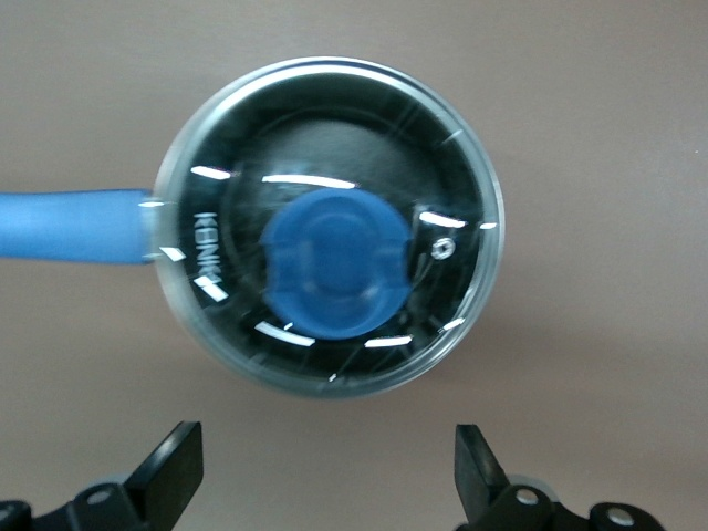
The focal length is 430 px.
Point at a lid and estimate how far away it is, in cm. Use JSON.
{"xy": [328, 235], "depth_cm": 17.3}
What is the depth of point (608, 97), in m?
0.29
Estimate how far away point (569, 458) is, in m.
0.36
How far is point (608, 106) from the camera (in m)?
0.29
